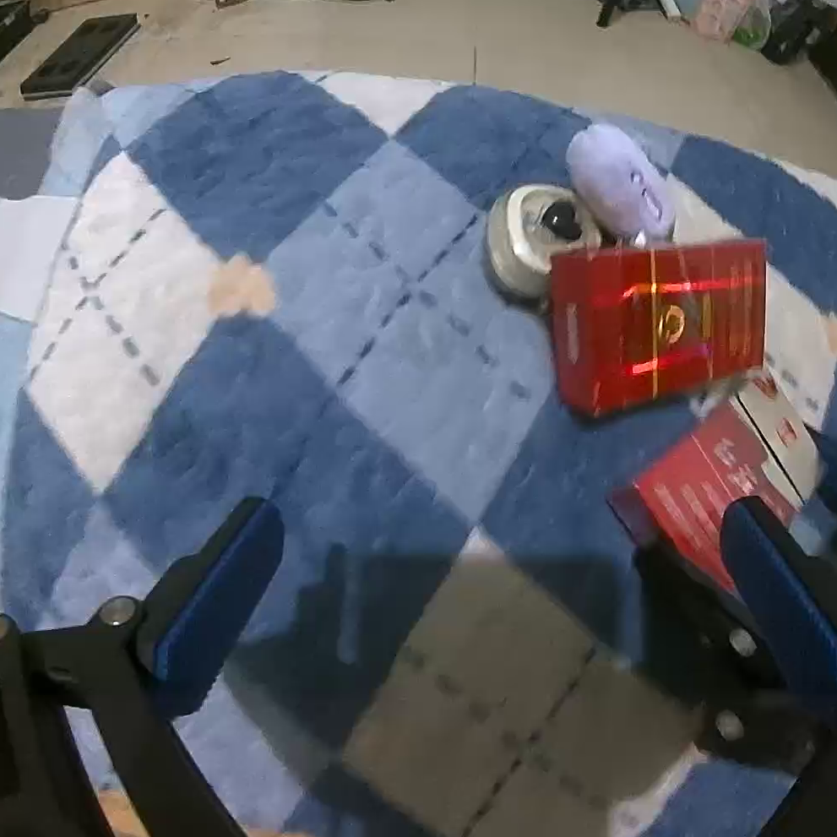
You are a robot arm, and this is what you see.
| true width of the red cardboard box near (642, 324) | 5cm |
| the red cardboard box near (642, 324) → the checkered blanket near (445, 698) length | 14cm |
| the red cardboard box near (642, 324) depth value | 17cm |
